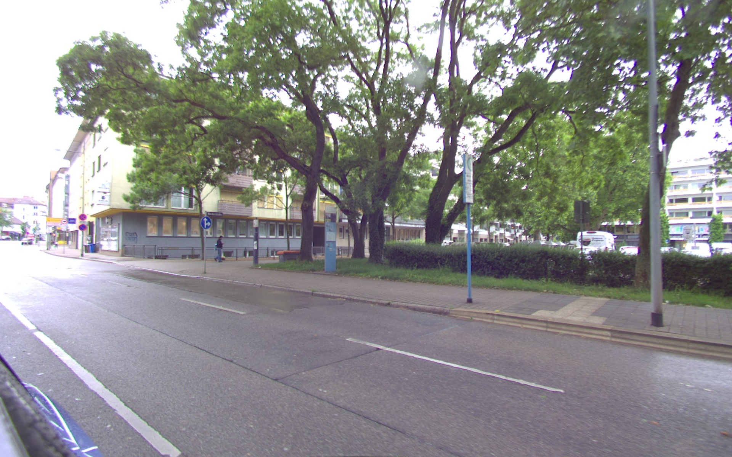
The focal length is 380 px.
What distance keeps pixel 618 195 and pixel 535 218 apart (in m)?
17.9

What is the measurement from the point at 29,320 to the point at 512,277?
468 inches

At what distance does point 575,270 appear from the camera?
1254cm

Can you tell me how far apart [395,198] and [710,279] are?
1585 centimetres

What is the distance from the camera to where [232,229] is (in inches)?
1564

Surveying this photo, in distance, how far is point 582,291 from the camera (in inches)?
399

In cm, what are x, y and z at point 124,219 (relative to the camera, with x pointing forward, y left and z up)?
(3171, 1968, 59)

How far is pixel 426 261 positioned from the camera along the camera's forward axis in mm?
15871

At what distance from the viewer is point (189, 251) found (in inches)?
1414

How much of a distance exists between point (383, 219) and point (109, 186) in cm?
2355

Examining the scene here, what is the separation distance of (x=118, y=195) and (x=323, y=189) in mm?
19113

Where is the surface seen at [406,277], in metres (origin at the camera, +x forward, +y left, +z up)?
(13.32, -1.62, -1.72)

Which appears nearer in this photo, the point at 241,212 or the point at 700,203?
the point at 241,212

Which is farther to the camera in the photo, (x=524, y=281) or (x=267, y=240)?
(x=267, y=240)

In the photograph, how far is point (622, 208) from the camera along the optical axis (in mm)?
57114

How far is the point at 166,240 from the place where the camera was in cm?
3430

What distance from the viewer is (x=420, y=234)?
6897 centimetres

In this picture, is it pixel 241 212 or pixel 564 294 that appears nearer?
pixel 564 294

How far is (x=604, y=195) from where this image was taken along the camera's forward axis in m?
50.2

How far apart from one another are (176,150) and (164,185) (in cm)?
385

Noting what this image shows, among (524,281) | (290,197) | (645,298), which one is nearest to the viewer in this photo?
(645,298)

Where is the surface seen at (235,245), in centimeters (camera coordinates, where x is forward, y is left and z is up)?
(3972, 1310, -188)

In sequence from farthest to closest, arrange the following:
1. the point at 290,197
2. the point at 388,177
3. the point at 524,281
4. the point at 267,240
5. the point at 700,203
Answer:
the point at 700,203, the point at 267,240, the point at 290,197, the point at 388,177, the point at 524,281
